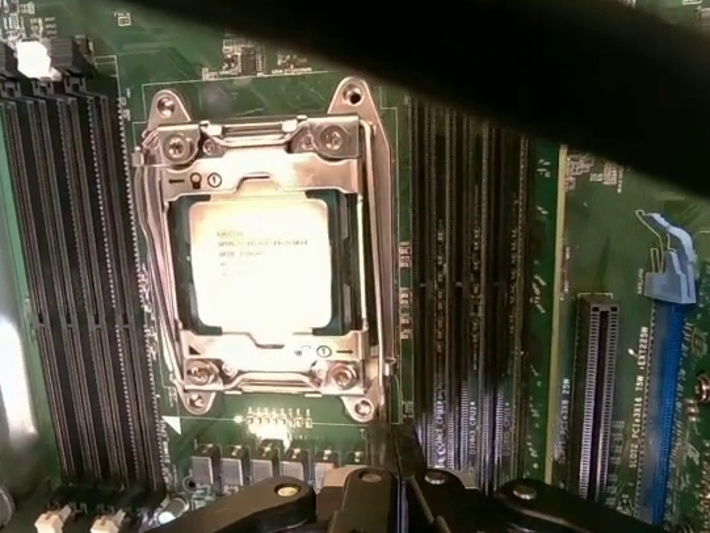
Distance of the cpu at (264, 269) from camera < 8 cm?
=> No
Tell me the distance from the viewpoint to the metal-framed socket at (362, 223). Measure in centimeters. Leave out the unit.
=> 14.8
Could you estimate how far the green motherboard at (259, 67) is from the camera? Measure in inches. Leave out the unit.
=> 5.9
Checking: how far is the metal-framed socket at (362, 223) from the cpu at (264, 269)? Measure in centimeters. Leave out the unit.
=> 3.2
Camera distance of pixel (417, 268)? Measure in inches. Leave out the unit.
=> 5.9
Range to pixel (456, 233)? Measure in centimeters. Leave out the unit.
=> 14.7
